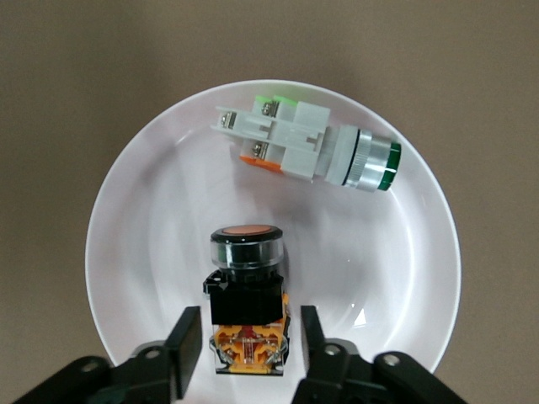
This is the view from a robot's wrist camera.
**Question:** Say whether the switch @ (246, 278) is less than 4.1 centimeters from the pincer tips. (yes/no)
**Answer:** yes

